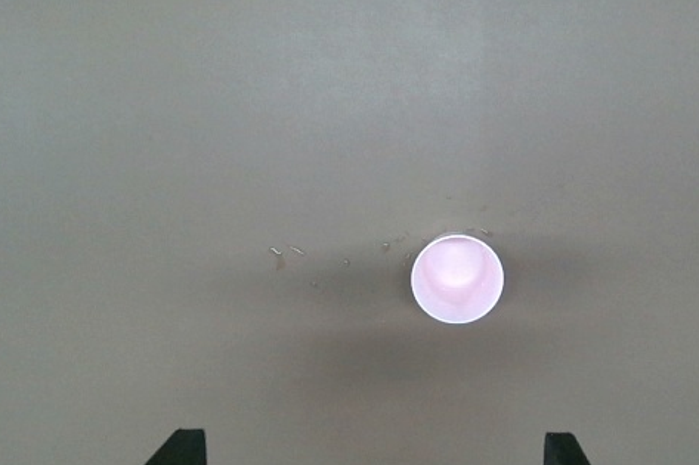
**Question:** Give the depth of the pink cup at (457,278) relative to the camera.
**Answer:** Looks like 53.9 centimetres.

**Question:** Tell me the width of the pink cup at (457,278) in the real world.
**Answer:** I'd say 8.4 centimetres.

